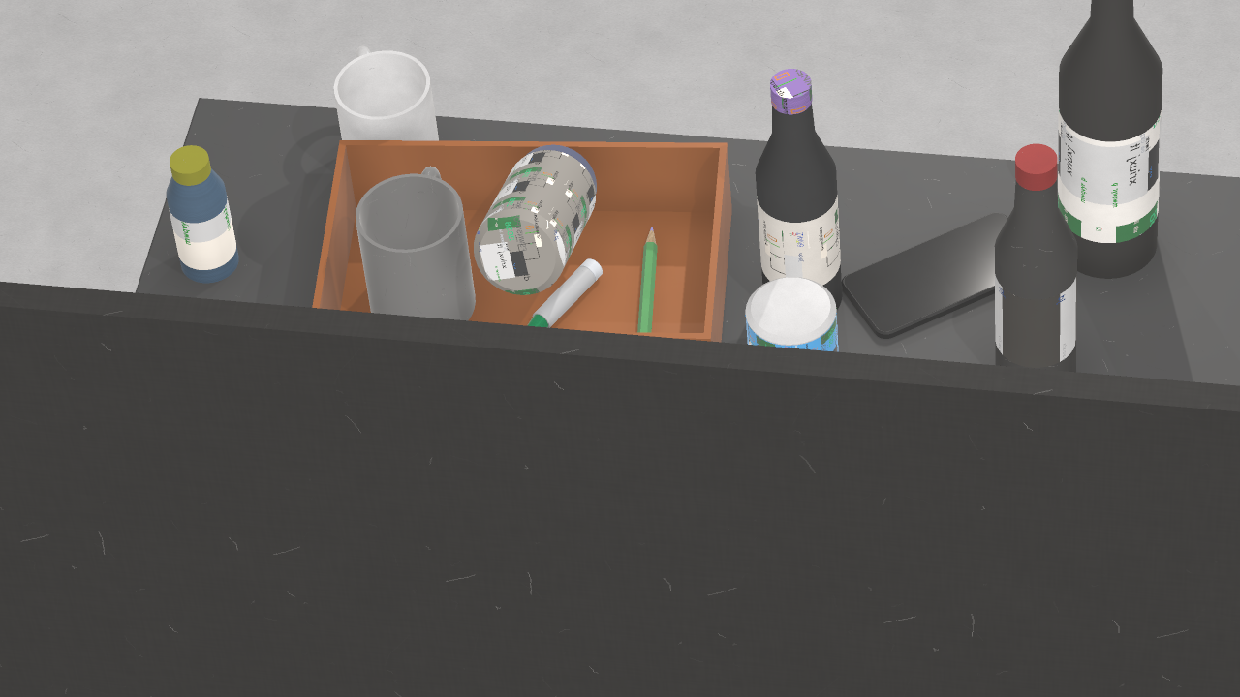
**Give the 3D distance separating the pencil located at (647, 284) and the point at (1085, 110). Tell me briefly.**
Straight-line distance, the pencil located at (647, 284) to the point at (1085, 110): 0.37 m.

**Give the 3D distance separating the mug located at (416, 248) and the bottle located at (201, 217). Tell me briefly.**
Straight-line distance, the mug located at (416, 248) to the bottle located at (201, 217): 0.17 m.

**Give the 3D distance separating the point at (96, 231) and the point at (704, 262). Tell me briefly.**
Straight-line distance, the point at (96, 231) to the point at (704, 262): 1.26 m.

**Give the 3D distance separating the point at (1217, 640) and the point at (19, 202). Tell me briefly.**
Straight-line distance, the point at (1217, 640) to the point at (19, 202): 2.07 m.

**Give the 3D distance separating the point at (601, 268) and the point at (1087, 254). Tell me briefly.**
Straight-line distance, the point at (601, 268) to the point at (1087, 254): 0.37 m.

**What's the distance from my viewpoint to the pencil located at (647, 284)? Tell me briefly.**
The depth of the pencil located at (647, 284) is 3.36 m.

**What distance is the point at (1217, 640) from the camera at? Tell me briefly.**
The point at (1217, 640) is at a depth of 2.74 m.

